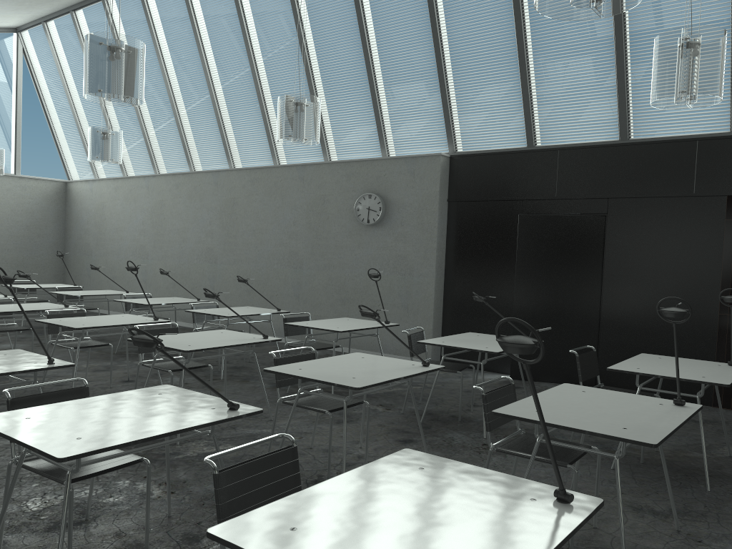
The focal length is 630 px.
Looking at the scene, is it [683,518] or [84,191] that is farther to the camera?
[84,191]

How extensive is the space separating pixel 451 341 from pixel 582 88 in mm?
3213

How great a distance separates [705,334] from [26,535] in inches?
225

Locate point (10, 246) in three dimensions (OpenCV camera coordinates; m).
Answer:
(-6.67, -0.52, 11.89)

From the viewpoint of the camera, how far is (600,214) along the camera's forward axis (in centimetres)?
659

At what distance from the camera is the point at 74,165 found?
12.7m

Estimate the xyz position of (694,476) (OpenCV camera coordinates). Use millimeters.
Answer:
(2091, 1285, 4035)

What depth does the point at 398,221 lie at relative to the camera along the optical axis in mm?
7830

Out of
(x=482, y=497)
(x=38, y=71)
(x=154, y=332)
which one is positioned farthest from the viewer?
(x=38, y=71)

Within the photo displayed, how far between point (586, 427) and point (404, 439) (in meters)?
2.14

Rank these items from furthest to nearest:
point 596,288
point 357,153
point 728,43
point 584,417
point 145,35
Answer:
point 145,35, point 357,153, point 596,288, point 728,43, point 584,417

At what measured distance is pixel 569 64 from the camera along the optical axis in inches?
256

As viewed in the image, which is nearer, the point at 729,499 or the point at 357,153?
the point at 729,499

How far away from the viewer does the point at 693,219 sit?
19.8ft

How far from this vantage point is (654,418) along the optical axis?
2.84m

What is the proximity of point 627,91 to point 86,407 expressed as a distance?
18.8 feet

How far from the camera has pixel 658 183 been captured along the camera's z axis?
20.4 feet

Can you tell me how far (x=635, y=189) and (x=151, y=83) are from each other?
308 inches

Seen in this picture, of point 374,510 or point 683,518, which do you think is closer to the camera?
point 374,510

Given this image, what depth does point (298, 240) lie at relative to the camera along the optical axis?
8.85 metres

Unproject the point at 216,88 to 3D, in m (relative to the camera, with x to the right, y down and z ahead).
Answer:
(-2.25, -2.80, 9.55)

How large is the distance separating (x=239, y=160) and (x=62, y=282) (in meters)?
5.38

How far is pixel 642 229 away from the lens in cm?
632
